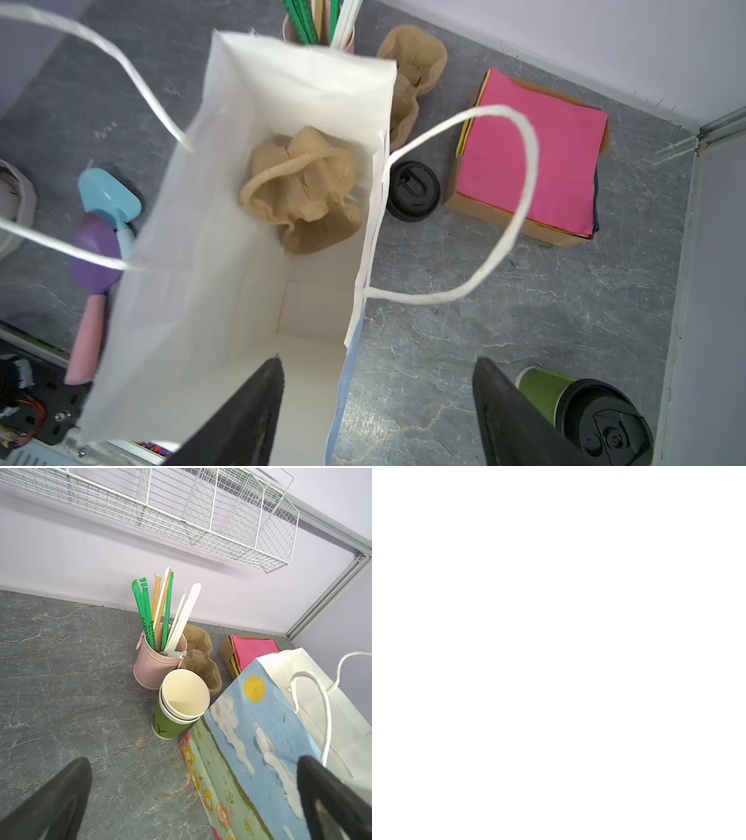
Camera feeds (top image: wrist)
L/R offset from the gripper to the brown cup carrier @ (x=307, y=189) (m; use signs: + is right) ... -0.073
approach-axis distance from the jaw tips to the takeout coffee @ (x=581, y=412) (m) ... 0.093
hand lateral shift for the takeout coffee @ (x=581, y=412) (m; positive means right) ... +0.210
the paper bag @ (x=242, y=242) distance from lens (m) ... 0.240
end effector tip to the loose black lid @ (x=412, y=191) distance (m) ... 0.321
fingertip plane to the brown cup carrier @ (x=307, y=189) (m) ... 0.210
